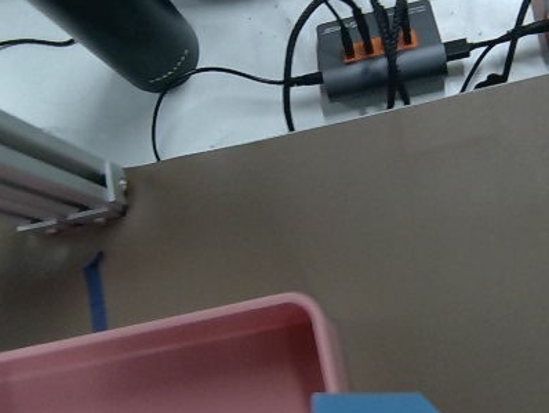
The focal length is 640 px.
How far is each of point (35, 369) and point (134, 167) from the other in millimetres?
133

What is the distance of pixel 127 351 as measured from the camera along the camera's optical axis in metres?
0.376

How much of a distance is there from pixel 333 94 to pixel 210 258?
170 mm

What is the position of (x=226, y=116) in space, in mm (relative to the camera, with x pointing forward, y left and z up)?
(533, 39, 74)

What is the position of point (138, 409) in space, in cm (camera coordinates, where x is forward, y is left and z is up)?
(39.4, 8.1, -12.2)

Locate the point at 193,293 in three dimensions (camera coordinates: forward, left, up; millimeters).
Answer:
(400, 49, -53)

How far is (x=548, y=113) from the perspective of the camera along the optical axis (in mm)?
370

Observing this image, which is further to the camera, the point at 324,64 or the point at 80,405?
the point at 324,64

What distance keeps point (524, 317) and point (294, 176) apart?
16.0 cm

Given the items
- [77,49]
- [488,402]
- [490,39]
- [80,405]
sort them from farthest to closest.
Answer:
[77,49]
[490,39]
[80,405]
[488,402]

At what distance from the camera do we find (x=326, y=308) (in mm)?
379

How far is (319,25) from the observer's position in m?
0.514

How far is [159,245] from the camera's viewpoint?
0.410m

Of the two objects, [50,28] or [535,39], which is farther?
[50,28]

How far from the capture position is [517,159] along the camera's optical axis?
36.9cm

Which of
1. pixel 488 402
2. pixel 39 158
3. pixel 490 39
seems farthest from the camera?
pixel 490 39

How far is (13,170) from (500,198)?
261mm

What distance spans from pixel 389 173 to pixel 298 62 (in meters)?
0.179

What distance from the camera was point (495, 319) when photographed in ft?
1.170

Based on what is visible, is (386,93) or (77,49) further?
(77,49)

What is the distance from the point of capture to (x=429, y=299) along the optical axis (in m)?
0.367

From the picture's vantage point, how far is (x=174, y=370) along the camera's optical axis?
393 millimetres
